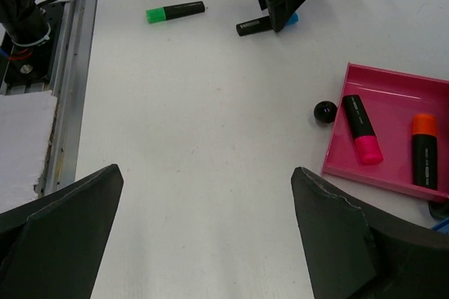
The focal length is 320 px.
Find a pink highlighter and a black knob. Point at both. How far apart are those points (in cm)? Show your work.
Pink highlighter: pixel (360, 130), depth ≈ 40.4 cm
Black knob: pixel (325, 111), depth ≈ 41.4 cm
Difference in the image plane ≈ 4.8 cm
Depth difference = 41.4 − 40.4 = 1.0 cm
Distance = √(difference in the image plane² + depth difference²) = √(4.8² + 1.0²) = 4.9 cm
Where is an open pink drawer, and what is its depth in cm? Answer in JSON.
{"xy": [392, 94], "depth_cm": 45.0}
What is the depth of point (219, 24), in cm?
56.3
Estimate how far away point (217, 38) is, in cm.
54.2
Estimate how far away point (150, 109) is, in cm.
46.8
